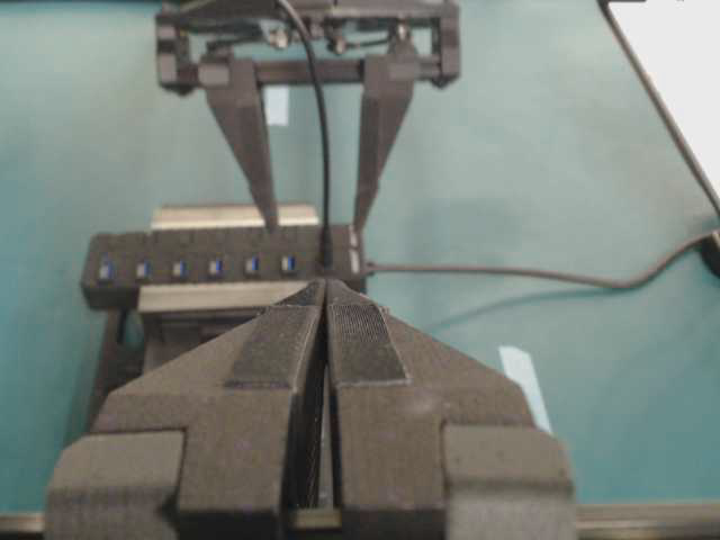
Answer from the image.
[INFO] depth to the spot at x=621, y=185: 54 centimetres
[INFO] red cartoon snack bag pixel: no red cartoon snack bag visible
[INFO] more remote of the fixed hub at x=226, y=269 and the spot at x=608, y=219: the spot at x=608, y=219
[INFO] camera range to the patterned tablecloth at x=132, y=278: no patterned tablecloth in this image
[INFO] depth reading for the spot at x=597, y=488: 38 centimetres
